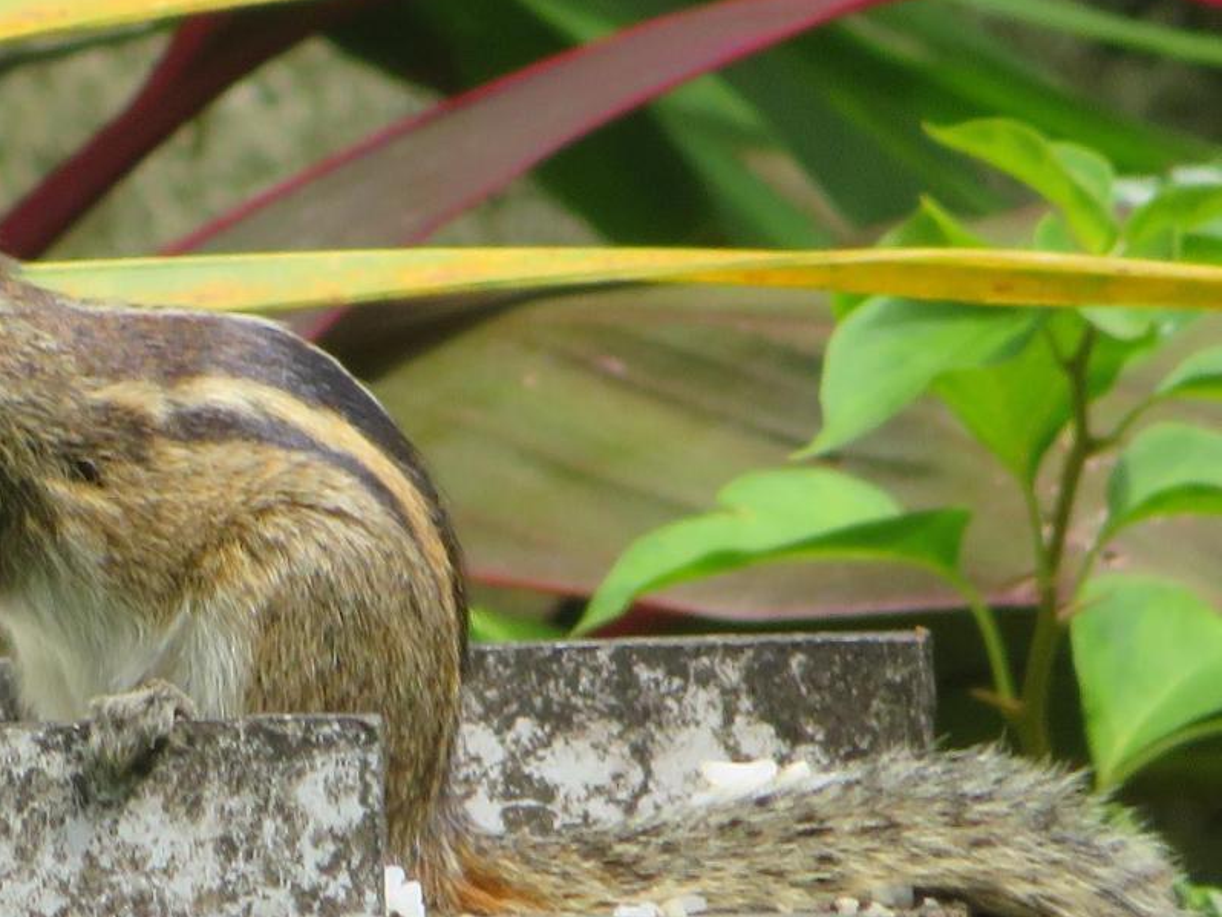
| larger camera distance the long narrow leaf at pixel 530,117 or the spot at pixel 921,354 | the long narrow leaf at pixel 530,117 |
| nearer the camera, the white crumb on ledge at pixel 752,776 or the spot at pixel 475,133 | the white crumb on ledge at pixel 752,776 |
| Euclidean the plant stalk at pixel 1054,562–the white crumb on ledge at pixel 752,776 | 10.0 centimeters |
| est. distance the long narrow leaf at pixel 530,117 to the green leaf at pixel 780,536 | 12.1 centimeters |
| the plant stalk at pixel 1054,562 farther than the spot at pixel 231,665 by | 9.7 centimeters |
